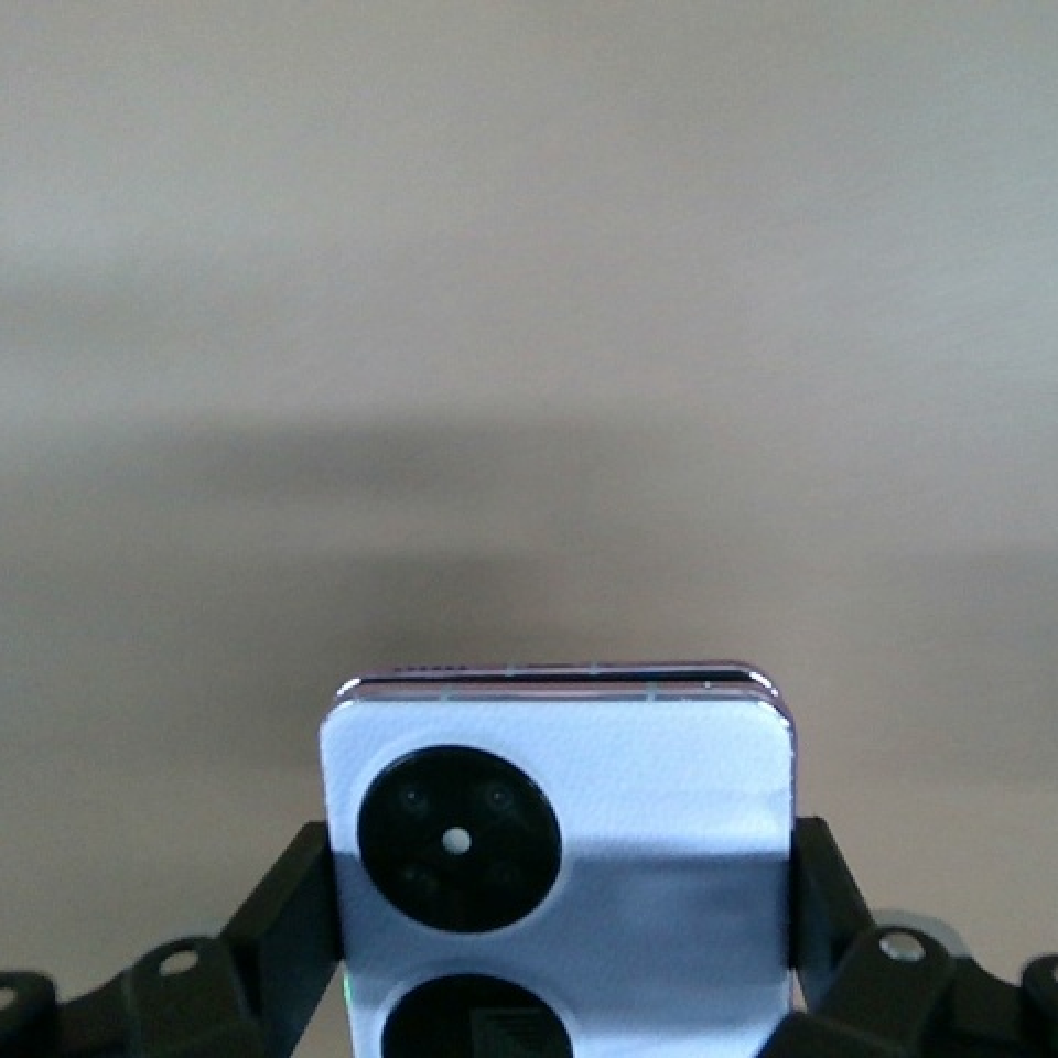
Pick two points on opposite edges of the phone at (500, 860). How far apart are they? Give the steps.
Physical size ≈ 6.8 cm
Opposite edges: (336, 860), (787, 860)
Apparent size = 787 - 336 = 451 px
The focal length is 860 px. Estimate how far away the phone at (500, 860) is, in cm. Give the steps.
Depth = focal length × physical size / apparent size = 860 × 6.8 / 451 = 13.0 cm
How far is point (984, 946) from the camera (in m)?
0.350
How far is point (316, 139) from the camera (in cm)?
31.6
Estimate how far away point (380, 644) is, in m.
0.352
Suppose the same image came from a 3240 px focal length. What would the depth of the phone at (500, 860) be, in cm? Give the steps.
Depth = focal length × physical size / apparent size = 3240 × 6.8 / 451 = 48.9 cm
